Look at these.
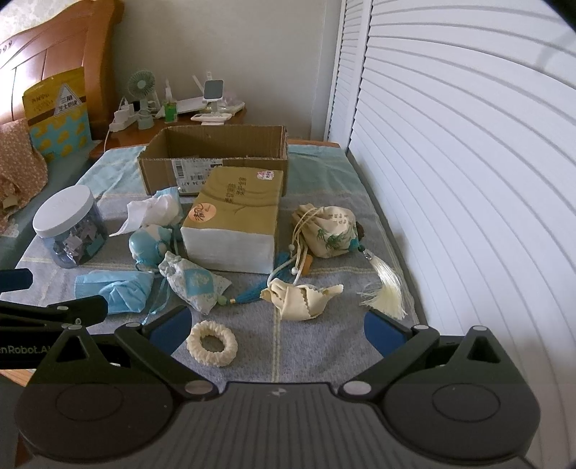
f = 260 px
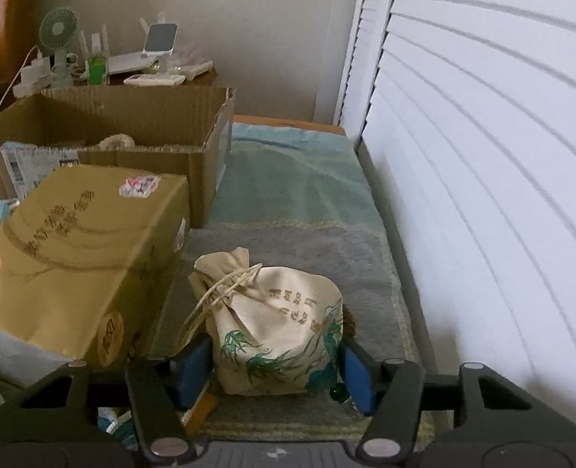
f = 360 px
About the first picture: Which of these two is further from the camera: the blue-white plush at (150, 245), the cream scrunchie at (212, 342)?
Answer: blue-white plush
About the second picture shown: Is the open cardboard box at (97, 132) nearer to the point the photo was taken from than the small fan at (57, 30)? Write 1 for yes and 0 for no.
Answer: 1
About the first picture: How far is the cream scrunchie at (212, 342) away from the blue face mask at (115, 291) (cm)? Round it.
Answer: 11
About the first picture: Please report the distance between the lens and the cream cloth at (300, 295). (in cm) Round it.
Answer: 24
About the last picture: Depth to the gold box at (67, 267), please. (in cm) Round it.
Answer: 14
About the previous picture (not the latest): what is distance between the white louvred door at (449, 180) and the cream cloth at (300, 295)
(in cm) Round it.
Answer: 19
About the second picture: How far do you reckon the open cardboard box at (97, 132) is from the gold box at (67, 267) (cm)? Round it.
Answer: 25
